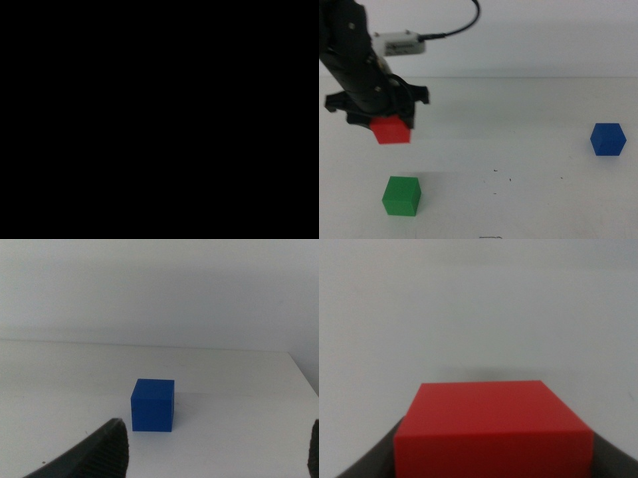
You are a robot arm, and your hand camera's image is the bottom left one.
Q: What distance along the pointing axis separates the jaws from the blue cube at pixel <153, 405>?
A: Approx. 9.0 in.
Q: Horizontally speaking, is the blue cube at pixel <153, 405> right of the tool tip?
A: nope
